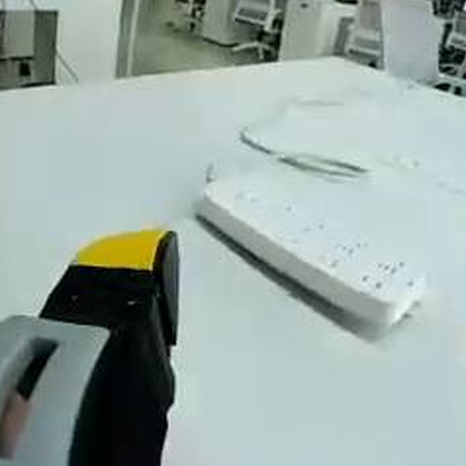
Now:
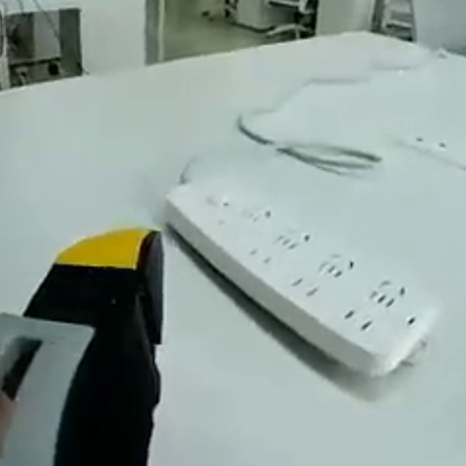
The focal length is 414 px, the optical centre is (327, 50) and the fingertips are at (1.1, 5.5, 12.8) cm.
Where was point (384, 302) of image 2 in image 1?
[389, 270]
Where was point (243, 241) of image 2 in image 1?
[274, 227]
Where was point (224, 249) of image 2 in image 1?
[259, 232]
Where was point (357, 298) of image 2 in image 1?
[368, 267]
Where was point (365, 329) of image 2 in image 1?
[377, 287]
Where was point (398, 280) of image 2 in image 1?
[398, 257]
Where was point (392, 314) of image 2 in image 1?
[396, 278]
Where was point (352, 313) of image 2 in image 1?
[367, 277]
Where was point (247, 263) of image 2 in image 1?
[280, 242]
